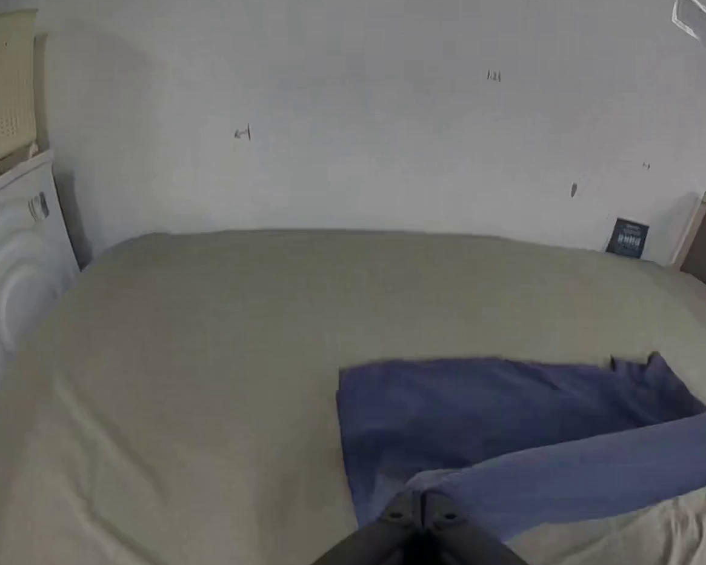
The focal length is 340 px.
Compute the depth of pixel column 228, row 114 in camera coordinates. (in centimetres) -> 86.9 cm
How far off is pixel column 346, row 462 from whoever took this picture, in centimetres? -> 35.0 cm
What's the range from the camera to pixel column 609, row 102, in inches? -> 30.7 in
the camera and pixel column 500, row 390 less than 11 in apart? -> nope
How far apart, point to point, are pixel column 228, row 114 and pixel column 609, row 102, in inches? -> 43.3 in
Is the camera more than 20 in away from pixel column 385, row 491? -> nope
